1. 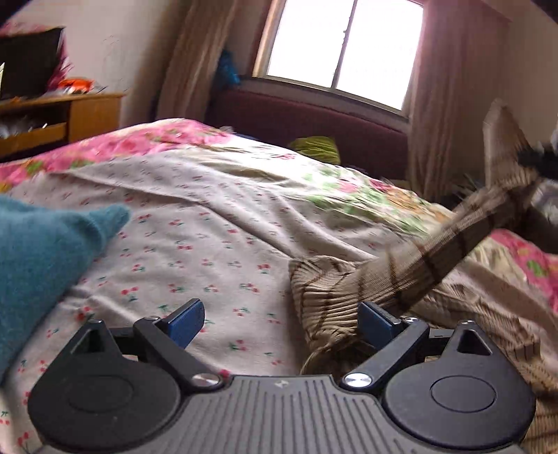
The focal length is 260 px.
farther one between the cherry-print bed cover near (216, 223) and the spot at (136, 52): The spot at (136, 52).
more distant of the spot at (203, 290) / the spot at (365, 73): The spot at (365, 73).
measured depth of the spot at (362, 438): 4.0cm.
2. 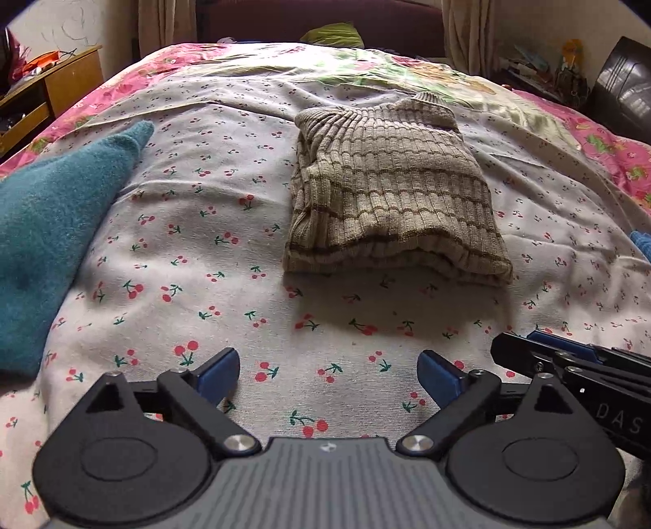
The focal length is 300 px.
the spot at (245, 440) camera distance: 6.0cm.
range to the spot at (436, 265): 21.3cm.
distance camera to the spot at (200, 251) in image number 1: 25.7cm.
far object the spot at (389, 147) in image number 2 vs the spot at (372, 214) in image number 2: The spot at (389, 147) in image number 2.
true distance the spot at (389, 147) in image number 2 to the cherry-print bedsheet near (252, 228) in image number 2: 14.3cm.
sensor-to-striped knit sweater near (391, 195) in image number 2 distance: 22.1cm.
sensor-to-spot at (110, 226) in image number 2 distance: 21.9cm.
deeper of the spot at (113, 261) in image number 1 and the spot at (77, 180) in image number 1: The spot at (77, 180) in image number 1.
